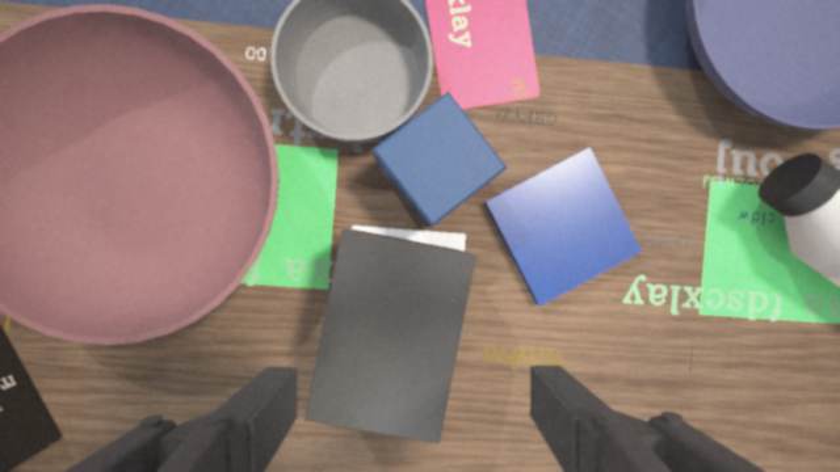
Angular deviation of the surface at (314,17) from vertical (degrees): 16
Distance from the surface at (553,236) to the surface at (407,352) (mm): 105
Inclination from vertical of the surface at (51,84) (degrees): 43
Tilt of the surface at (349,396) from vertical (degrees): 90
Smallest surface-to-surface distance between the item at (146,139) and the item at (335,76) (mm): 11
